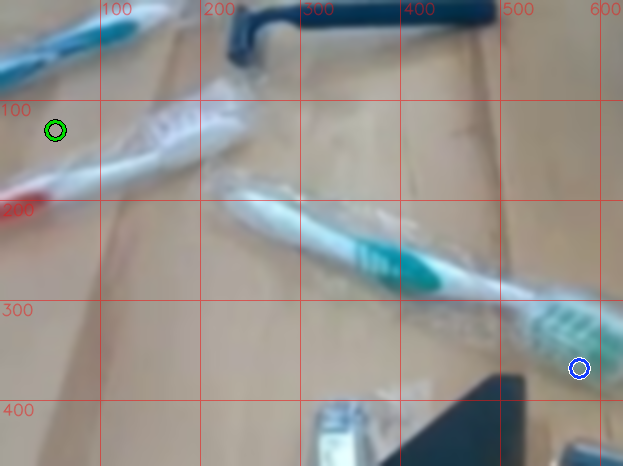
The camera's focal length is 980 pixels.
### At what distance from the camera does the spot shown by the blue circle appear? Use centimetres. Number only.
27.0

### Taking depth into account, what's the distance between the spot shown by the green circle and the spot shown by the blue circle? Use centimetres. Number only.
24.9

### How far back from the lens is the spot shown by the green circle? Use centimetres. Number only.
42.9

